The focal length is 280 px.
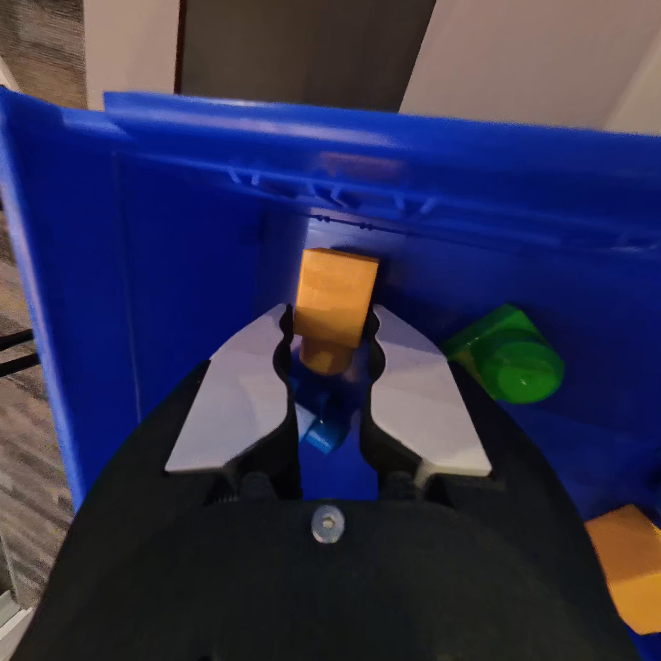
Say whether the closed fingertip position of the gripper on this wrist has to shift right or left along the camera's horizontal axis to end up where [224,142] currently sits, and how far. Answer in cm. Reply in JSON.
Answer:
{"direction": "left", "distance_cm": 2.0}

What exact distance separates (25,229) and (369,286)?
0.342ft

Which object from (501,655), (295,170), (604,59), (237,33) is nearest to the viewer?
(501,655)

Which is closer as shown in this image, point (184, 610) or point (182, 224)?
point (184, 610)

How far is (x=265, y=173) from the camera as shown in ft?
0.227

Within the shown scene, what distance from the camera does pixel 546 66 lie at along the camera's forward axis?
0.350 ft

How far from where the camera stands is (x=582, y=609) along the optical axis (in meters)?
0.043

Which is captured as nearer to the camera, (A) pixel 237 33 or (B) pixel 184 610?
(B) pixel 184 610

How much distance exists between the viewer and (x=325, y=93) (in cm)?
13.1

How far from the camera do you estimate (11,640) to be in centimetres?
284.2

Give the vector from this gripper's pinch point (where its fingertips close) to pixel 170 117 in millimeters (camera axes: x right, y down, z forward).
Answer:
(-29, -29, -92)

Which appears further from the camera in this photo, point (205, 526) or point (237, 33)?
point (237, 33)

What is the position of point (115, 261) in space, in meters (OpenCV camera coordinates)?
(-0.071, -0.023, 0.092)

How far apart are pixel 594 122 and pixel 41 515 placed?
11.527 ft

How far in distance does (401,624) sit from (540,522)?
0.034 m

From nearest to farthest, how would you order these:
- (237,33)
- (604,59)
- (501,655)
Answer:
(501,655)
(604,59)
(237,33)

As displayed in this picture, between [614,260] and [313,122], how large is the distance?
14.4 centimetres

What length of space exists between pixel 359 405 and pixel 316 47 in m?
0.185

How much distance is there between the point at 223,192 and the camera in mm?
114

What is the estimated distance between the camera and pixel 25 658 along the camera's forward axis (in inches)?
1.52

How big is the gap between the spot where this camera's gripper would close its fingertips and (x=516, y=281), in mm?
90

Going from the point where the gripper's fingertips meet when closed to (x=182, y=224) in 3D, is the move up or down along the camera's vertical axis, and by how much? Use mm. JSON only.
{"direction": "up", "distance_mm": 32}

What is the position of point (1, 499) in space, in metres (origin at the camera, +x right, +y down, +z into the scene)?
(-2.756, 1.416, 2.321)

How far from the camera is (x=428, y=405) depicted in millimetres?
76

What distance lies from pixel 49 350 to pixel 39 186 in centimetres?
4.6

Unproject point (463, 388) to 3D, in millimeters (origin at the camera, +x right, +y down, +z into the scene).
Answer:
(39, 17, 82)

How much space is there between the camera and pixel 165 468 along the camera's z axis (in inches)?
2.42
